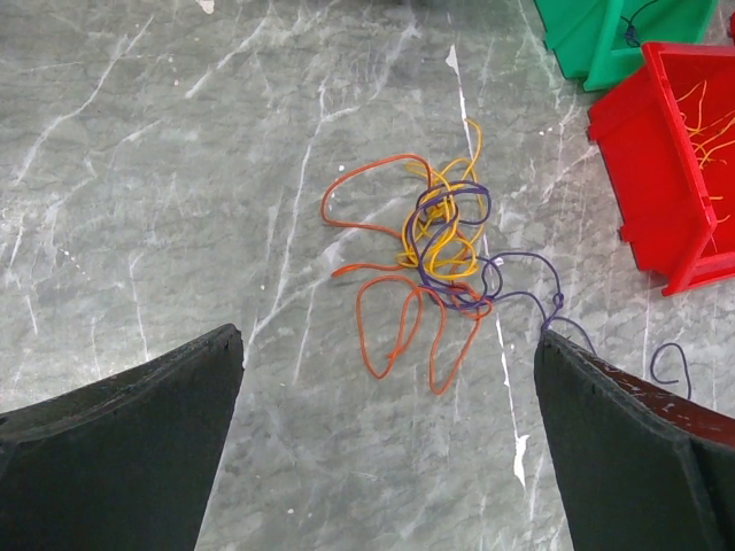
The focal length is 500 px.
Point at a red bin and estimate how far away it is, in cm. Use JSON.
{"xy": [712, 212], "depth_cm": 33.6}
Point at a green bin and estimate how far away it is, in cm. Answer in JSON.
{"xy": [590, 45], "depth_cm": 38.8}
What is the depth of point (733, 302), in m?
0.438
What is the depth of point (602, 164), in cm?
41.7
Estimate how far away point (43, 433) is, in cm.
7.1
